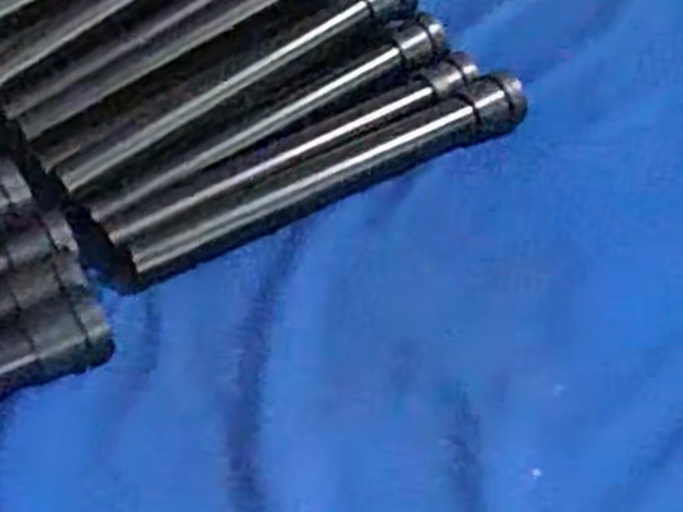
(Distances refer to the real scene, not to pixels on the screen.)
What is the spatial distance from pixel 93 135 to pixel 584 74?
1.054ft

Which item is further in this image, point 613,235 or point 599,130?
point 599,130

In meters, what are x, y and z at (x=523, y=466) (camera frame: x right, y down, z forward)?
(0.071, 0.082, 0.404)

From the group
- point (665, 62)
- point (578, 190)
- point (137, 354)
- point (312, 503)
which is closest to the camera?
point (312, 503)

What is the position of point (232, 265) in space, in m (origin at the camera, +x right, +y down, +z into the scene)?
(-0.055, 0.005, 0.516)

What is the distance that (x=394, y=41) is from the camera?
613mm

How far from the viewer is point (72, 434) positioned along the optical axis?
435 millimetres

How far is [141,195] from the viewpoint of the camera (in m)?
0.545

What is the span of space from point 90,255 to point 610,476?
275mm

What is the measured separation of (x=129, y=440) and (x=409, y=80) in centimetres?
28.5

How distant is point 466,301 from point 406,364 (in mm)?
50

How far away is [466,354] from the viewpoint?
459mm

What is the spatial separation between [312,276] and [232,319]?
0.154 feet

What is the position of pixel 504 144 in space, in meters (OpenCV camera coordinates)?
(0.093, -0.064, 0.582)

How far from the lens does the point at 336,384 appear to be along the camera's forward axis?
1.474 feet

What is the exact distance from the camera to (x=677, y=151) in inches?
22.44

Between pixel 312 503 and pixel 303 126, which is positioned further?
pixel 303 126

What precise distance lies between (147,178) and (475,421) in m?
0.232

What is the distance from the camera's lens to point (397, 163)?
567 millimetres

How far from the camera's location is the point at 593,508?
38.5cm

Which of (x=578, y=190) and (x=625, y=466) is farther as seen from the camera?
(x=578, y=190)

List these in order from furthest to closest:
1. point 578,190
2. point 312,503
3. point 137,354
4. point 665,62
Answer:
point 665,62
point 578,190
point 137,354
point 312,503

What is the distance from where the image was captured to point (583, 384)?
438 millimetres
